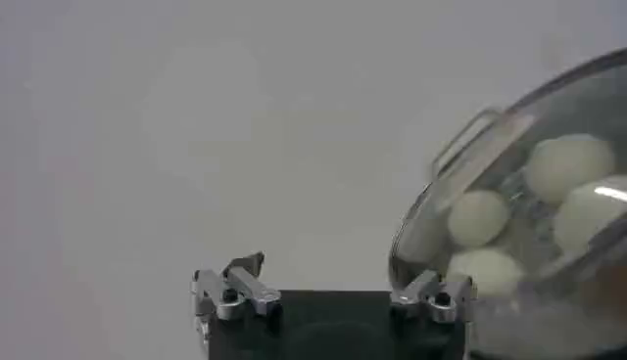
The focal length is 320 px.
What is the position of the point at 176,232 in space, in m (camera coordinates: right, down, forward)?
(-0.268, 0.103, 0.641)

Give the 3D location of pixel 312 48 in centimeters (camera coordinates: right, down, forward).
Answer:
(0.1, -25.2, 61.4)

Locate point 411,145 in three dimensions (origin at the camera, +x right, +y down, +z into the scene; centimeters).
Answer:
(19.5, -6.8, 62.8)

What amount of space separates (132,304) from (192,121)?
390mm

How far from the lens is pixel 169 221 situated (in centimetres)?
63.8

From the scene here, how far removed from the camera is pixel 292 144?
0.636 metres

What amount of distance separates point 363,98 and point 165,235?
1.558 ft

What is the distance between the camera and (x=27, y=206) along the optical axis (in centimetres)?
62.4

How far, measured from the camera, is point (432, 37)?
0.608 meters

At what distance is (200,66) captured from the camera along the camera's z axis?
0.621 meters

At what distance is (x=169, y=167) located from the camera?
62.9cm

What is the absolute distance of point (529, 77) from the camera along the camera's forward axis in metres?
0.614

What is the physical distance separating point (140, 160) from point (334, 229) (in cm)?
40.2

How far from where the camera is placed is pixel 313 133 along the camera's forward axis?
2.078 feet

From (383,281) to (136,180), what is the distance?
524mm

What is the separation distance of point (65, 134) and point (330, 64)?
1.727 feet

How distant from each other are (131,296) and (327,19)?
670 mm

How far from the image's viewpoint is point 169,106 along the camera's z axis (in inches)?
24.62
